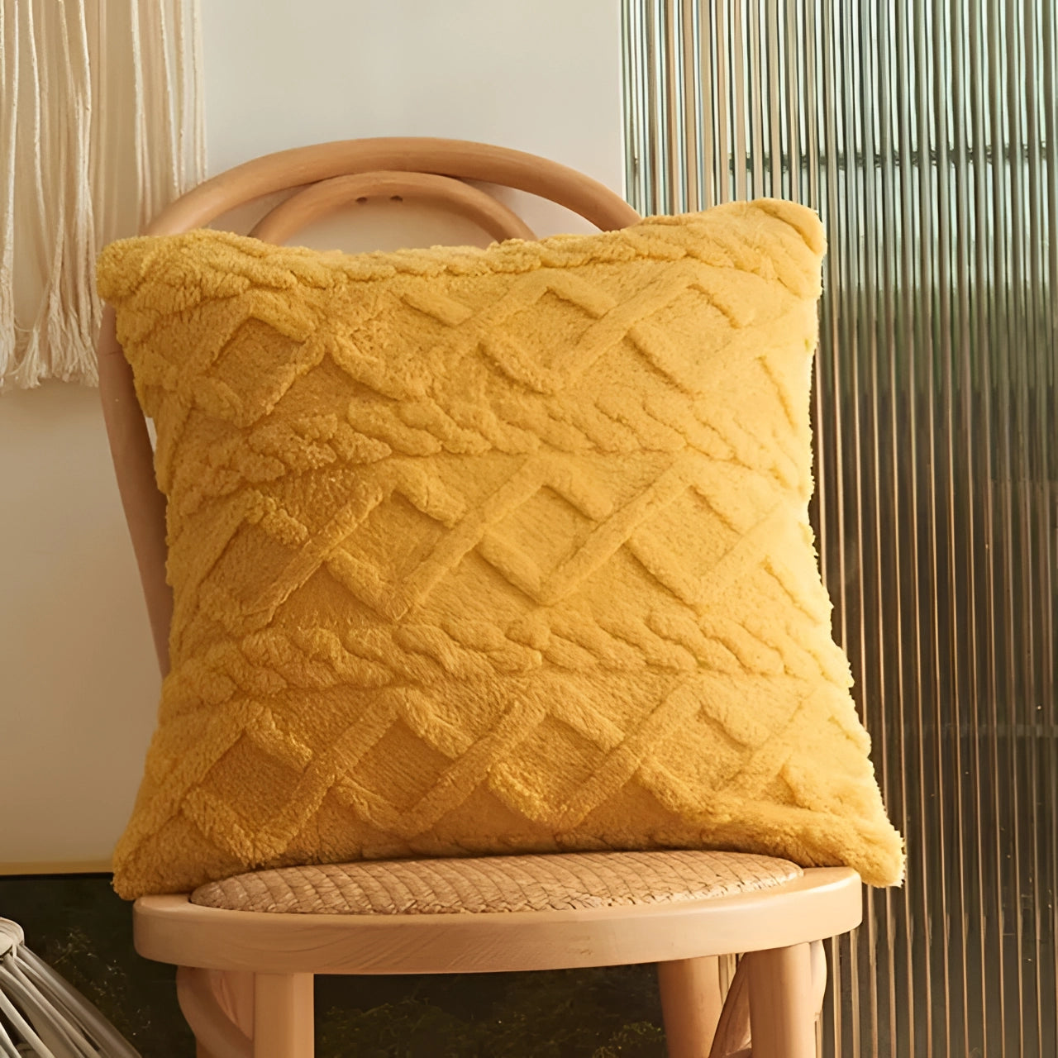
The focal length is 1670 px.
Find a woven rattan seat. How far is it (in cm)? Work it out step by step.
Location: (496, 881)
Opposite edges: (192, 894), (801, 873)
Apparent size = √((801 - 192)² + (894 - 873)²) = 609 px
Real size ≈ 32.2 cm
Depth = focal length × real size / apparent size = 1670 × 32.2 / 609 = 88.3 cm
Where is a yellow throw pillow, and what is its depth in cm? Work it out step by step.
Location: (492, 549)
Opposite edges: (169, 505), (828, 600)
Apparent size = √((828 - 169)² + (600 - 505)²) = 666 px
Real size ≈ 39.4 cm
Depth = focal length × real size / apparent size = 1670 × 39.4 / 666 = 98.8 cm
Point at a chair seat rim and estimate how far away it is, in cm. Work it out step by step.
Location: (498, 931)
Opposite edges: (139, 947), (858, 915)
Apparent size = √((858 - 139)² + (947 - 915)²) = 720 px
Real size ≈ 36.2 cm
Depth = focal length × real size / apparent size = 1670 × 36.2 / 720 = 84.0 cm
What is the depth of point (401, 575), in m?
0.969
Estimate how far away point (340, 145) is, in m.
1.308
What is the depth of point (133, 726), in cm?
132.8
